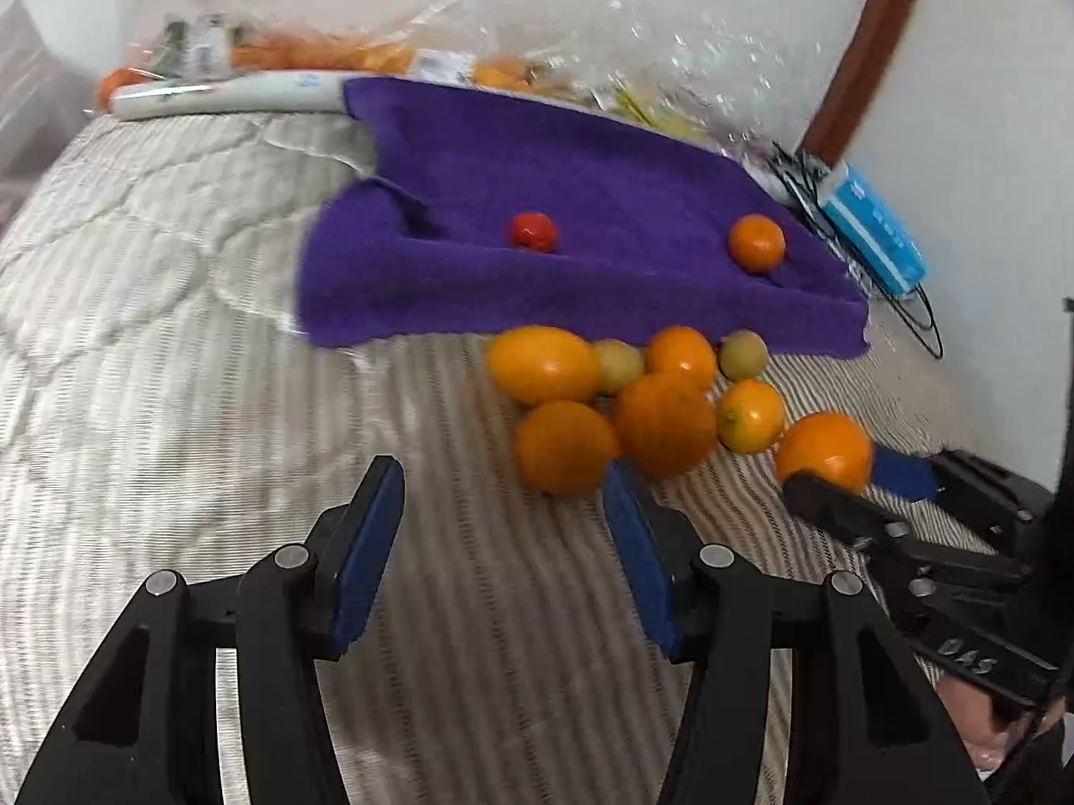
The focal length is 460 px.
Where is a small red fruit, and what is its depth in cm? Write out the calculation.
Location: (534, 232)
Edges: (509, 227), (558, 235)
Span in the image = √((558 − 509)² + (235 − 227)²) = 50 px
Actual span ≈ 2.4 cm
Distance = focal length × actual span ÷ span in the image = 460 × 2.4 ÷ 50 = 22.1 cm
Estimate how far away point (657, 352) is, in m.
0.19
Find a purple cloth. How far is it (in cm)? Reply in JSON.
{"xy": [408, 252], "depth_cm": 16.2}
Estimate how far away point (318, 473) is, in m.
0.14
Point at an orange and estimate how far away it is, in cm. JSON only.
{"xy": [663, 419], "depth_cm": 15.3}
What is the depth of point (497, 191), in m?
0.27
